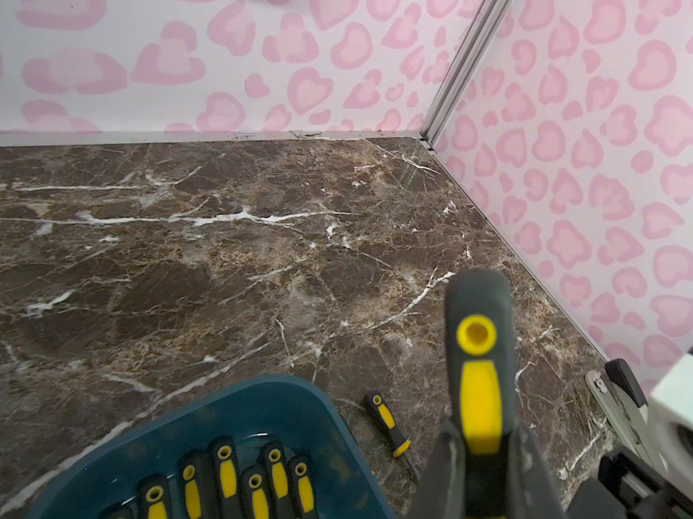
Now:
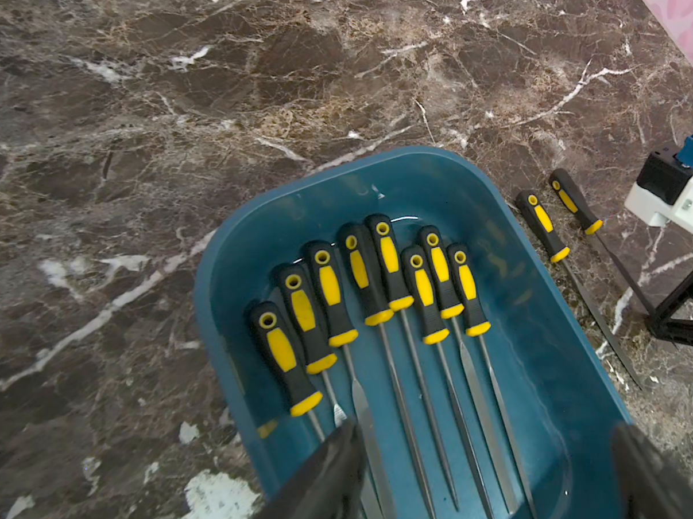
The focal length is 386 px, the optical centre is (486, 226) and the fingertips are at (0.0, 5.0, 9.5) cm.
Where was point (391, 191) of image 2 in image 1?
[238, 413]
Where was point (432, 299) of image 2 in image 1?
[267, 518]
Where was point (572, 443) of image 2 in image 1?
out of view
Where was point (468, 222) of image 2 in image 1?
[311, 433]
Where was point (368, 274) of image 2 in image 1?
[202, 503]
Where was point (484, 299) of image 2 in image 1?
[322, 509]
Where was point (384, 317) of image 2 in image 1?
out of view
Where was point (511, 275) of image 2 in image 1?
[351, 478]
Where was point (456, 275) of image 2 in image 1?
[295, 489]
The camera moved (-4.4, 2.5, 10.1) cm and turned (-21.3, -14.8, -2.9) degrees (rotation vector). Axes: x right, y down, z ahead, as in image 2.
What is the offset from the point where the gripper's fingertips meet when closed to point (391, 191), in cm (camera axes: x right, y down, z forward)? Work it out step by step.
Match in image 1: (238, 413)
Lens distortion: small, but non-square pixels can throw off triangulation
Estimated depth ≈ 25.2 cm
Right of the camera = (x - centre x) × depth / focal length = (391 - 486) × 25.2 / 386 = -6.2 cm
Down from the camera = (y - centre y) × depth / focal length = (191 - 226) × 25.2 / 386 = -2.3 cm
Offset = (right, down, depth) - fingertips = (-6.2, -2.3, 25.2) - (0.0, 5.0, 9.5) = (-6.2, -7.3, 15.7) cm
Between the fingers? no
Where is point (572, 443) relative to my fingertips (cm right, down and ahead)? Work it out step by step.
Match in image 1: out of view, so can't triangulate
Estimated depth ≈ 25.1 cm
Right of the camera ≈ 5.6 cm
Down from the camera ≈ 13.2 cm
Offset = (right, down, depth) - fingertips = (5.6, 13.2, 25.1) - (0.0, 5.0, 9.5) = (5.6, 8.2, 15.6) cm
Between the fingers? no
